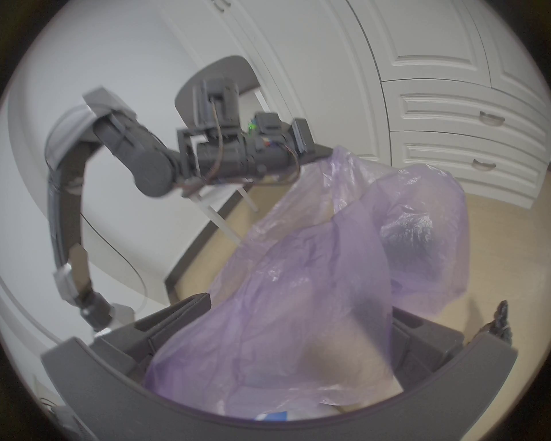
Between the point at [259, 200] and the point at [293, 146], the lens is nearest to the point at [293, 146].
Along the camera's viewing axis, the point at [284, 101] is 56 centimeters out.
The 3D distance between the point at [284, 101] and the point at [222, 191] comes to 50 centimeters.
